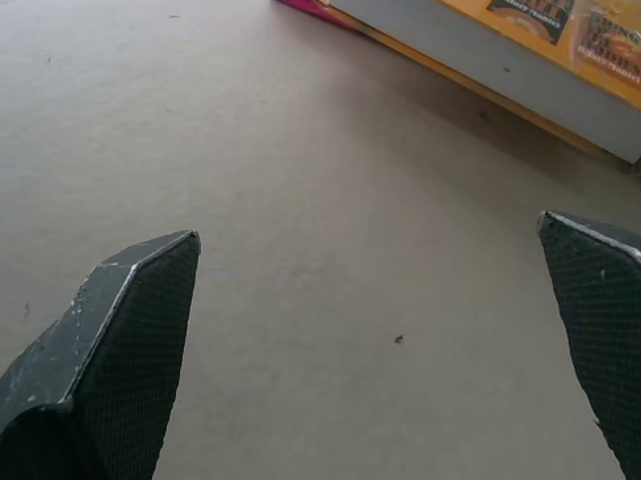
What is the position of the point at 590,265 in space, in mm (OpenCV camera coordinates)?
(44, 4, 84)

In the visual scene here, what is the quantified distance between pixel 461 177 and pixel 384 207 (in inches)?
1.66

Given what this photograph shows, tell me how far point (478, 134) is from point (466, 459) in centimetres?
14.0

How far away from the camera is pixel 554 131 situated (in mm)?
221

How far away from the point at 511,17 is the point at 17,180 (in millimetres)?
191

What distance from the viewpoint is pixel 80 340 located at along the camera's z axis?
6.4 centimetres

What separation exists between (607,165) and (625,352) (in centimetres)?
19.5

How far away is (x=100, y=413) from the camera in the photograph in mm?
63

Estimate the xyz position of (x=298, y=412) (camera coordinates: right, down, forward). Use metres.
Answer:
(-0.005, 0.043, 0.132)

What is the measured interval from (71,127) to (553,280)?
5.81 inches

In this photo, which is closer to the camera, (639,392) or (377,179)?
(639,392)

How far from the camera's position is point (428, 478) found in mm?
130

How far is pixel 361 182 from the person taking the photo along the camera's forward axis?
18.7 cm

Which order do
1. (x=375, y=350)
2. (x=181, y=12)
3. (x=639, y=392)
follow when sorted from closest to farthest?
1. (x=639, y=392)
2. (x=375, y=350)
3. (x=181, y=12)

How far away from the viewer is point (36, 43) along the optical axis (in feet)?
0.60

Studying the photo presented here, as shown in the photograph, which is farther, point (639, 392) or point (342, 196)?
point (342, 196)

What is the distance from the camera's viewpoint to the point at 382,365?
0.478 feet

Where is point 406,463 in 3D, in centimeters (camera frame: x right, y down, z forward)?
(2.1, 5.6, 13.1)

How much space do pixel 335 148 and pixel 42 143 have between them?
0.10m

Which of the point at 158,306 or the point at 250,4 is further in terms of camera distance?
the point at 250,4

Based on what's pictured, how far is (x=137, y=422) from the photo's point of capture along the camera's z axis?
0.07m

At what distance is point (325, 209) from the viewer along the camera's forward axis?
17.5 cm

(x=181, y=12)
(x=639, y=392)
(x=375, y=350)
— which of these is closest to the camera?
(x=639, y=392)
